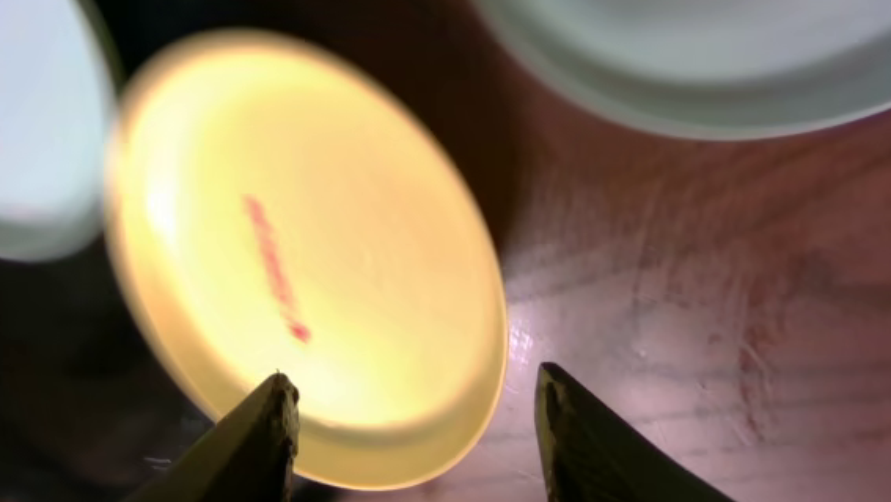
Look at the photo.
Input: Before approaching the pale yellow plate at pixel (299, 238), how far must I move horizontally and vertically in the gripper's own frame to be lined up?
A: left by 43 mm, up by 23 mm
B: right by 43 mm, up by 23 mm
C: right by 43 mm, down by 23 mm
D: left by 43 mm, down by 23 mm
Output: D
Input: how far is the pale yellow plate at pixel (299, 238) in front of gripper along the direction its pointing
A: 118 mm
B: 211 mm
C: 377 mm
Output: A
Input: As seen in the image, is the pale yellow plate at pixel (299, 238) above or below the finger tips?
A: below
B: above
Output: B
